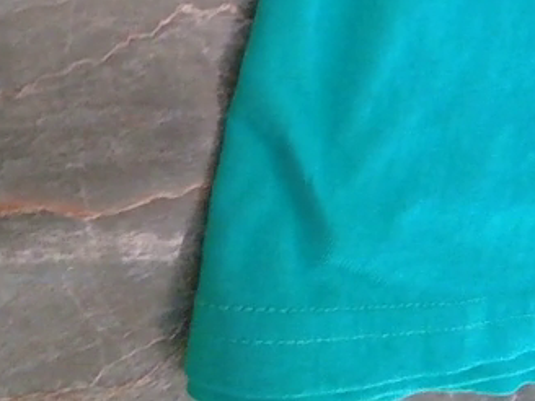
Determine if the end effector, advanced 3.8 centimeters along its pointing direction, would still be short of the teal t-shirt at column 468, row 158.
Yep.

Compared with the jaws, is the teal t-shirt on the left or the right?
Right.

